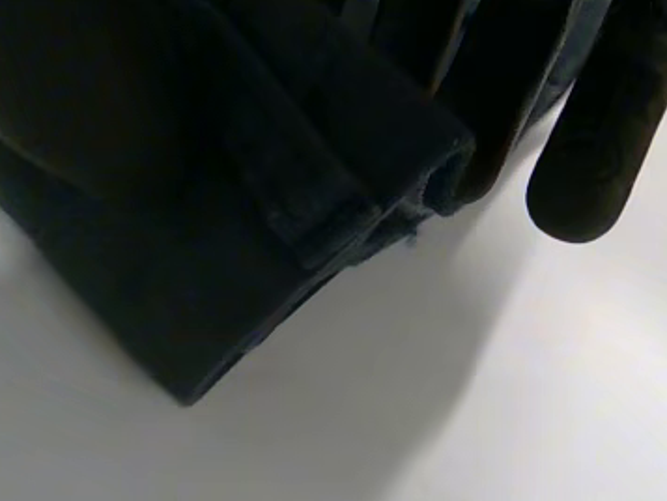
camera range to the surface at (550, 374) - 18 centimetres.
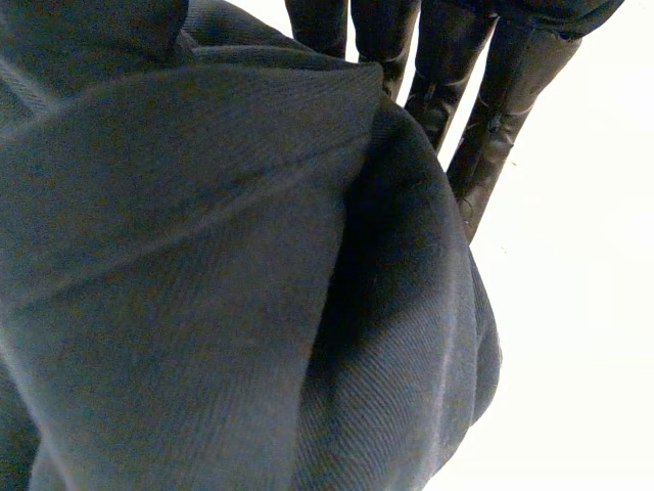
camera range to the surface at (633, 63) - 46 centimetres.
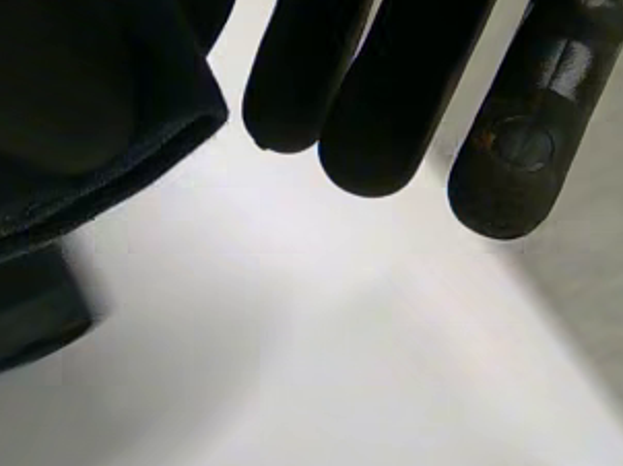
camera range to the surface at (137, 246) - 28 centimetres.
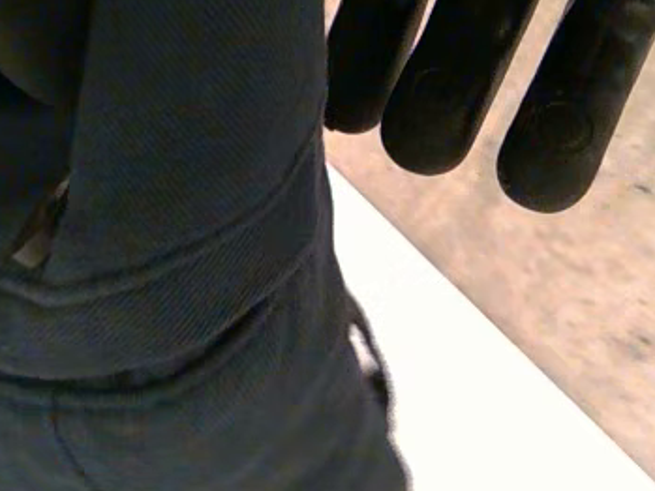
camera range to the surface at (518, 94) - 62 centimetres.
